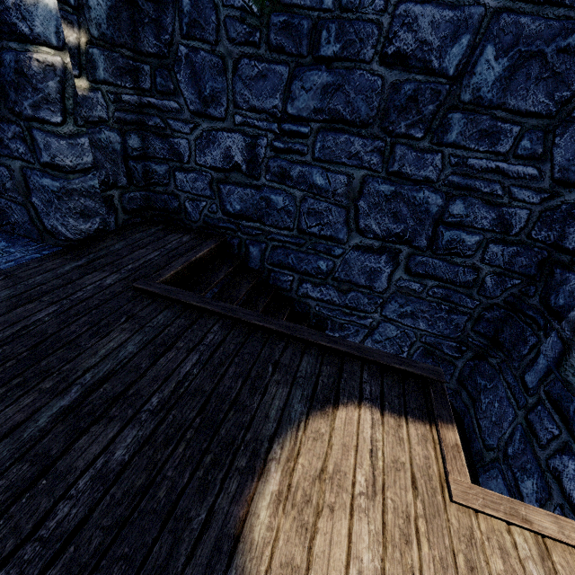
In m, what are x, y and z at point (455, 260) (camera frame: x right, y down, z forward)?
(2.35, -0.37, 4.01)

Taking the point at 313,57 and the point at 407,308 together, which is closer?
the point at 313,57

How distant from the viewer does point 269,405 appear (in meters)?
2.19

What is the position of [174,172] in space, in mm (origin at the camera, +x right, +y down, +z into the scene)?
(-1794, -1837, 4574)

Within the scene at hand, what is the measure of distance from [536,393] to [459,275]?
165 centimetres

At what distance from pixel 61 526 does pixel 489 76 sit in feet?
16.5

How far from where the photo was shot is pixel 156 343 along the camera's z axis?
2.56 m

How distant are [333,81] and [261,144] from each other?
3.85ft

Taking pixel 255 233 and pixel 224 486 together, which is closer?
pixel 224 486

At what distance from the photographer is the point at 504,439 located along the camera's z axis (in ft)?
11.8

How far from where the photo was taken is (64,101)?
3027 mm

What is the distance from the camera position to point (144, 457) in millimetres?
1739

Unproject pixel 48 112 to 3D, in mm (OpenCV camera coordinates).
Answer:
(-2460, -1802, 2965)

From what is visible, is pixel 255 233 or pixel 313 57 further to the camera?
pixel 255 233

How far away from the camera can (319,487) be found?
5.75 feet

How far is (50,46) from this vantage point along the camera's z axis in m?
2.78

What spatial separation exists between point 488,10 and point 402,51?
2.65ft

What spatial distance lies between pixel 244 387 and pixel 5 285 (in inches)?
107

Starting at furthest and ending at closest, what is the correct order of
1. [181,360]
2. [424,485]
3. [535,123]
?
[535,123]
[181,360]
[424,485]

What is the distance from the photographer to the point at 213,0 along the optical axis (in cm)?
345

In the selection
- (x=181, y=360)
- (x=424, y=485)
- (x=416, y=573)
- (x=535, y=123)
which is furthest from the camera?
(x=535, y=123)

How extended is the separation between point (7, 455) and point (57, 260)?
2.55m

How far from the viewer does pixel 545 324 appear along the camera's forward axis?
3.46 metres
